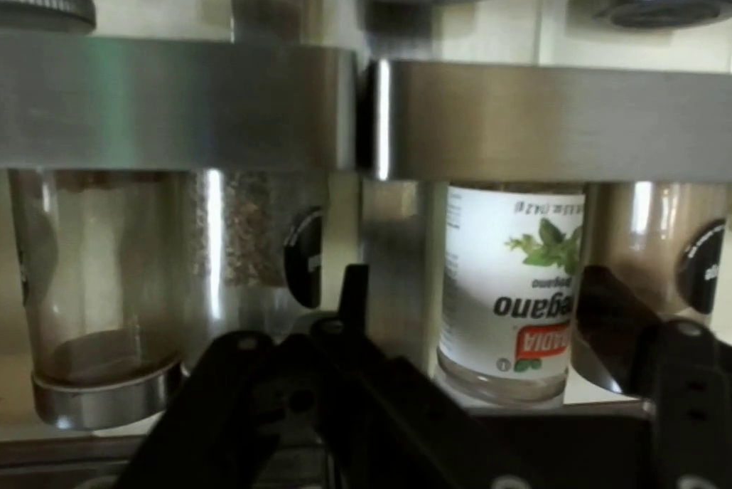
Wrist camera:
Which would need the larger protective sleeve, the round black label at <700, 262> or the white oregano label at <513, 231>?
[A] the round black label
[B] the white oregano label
[B] the white oregano label
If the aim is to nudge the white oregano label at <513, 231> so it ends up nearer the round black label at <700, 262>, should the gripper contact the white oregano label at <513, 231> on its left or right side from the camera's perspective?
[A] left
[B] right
[A] left
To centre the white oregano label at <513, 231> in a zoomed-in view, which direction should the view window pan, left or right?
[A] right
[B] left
[A] right
